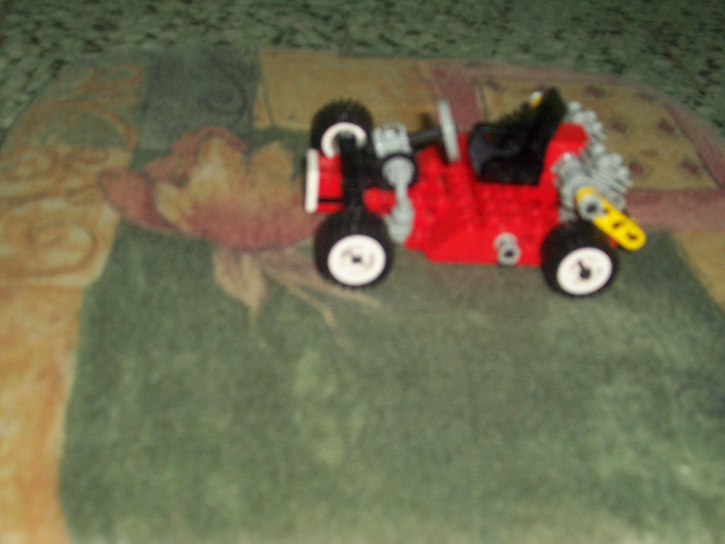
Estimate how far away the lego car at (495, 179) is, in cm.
29.9
